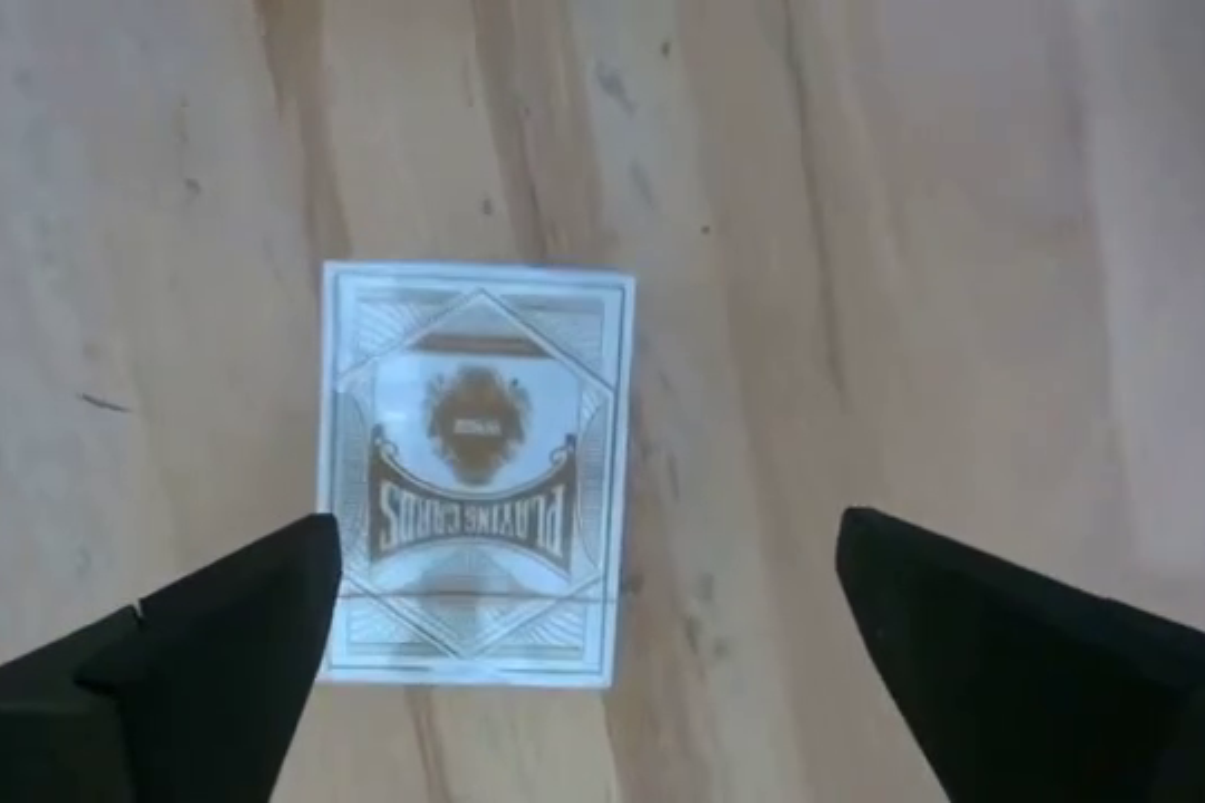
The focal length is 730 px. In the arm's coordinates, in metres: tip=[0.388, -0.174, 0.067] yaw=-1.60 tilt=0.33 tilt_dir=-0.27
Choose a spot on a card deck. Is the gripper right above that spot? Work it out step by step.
Card deck: at (474, 471)
Where the gripper would land: (547, 492)
Gap right in the image ~ -0.016 m
Gap up in the image ~ 0.005 m
Image right, in the arm's axes = (cos(yaw), sin(yaw)) = (cos(-1.60), sin(-1.60)) = (-0.029, -1.000)
Image up, in the arm's axes = (-sin(yaw), cos(yaw)) = (1.000, -0.029)
Move = gap right * image right + gap up * image up = -0.016 * (-0.029, -1.000) + 0.005 * (1.000, -0.029) = (0.005, 0.016) m
Goal = tip + move = (0.388, -0.174) + (0.005, 0.016) = (0.393, -0.158) m
Distance to move = sqrt(0.005**2 + 0.016**2) = 0.017 m
Lined up (within 0.02 m)? 0.017 < 0.02, so yes
